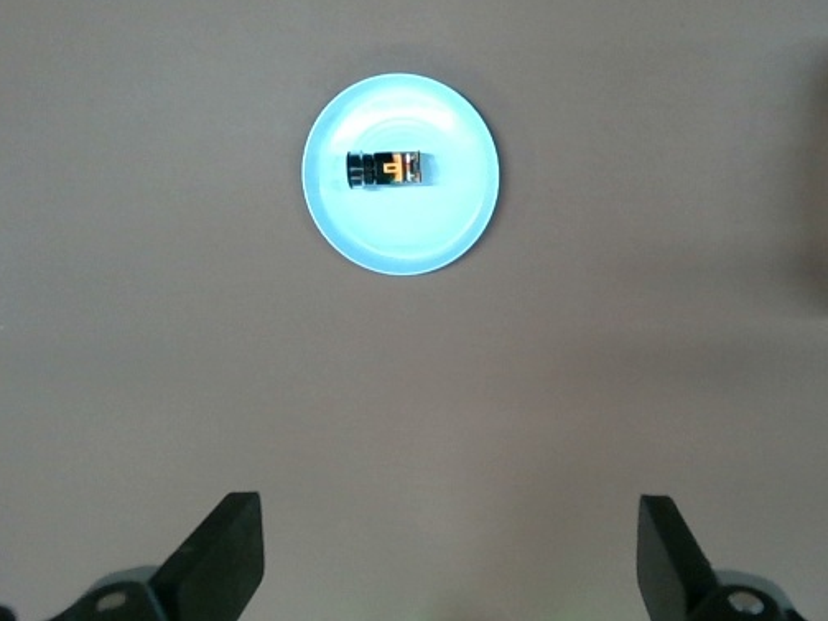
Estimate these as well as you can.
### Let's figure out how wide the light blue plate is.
184 millimeters.

